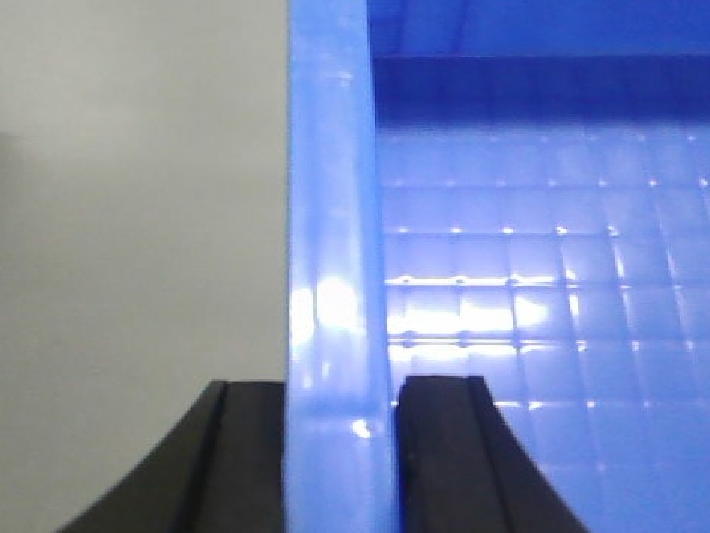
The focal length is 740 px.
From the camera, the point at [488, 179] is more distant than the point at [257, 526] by 8.5 inches.
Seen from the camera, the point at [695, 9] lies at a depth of 11.7 inches.
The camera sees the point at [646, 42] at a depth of 12.2 inches.
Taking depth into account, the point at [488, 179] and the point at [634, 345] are 3.2 inches apart.
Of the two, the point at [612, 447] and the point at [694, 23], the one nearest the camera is the point at [612, 447].
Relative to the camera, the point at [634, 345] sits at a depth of 10.9 inches.
